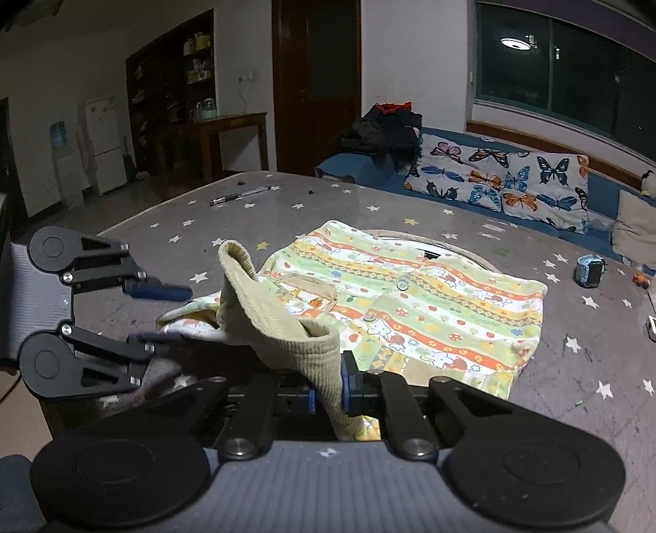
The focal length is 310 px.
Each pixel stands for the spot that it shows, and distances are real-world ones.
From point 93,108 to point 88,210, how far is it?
1479 millimetres

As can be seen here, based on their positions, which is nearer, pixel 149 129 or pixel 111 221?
pixel 111 221

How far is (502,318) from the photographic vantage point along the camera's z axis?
0.950ft

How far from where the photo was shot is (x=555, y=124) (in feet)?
5.337

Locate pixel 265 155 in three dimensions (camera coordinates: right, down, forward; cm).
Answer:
(-58.9, -122.7, 269.8)

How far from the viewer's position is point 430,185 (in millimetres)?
1629

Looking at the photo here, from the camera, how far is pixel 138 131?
343.6 cm

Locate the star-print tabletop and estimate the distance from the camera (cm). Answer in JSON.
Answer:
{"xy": [206, 241], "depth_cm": 44.4}

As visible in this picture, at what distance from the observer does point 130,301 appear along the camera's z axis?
0.317m

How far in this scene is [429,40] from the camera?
4.873 ft

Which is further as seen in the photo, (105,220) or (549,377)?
(105,220)

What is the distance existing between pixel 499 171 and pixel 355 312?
1.708 m

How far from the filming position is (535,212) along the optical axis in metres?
1.410

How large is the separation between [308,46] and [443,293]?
2.626 meters

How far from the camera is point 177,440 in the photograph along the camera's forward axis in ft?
0.173

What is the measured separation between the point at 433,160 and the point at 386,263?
62.99 inches

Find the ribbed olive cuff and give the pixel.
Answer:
(279, 324)

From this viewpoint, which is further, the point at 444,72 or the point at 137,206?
the point at 137,206

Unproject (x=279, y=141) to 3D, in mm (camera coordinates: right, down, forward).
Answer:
(-432, -1293, 2531)
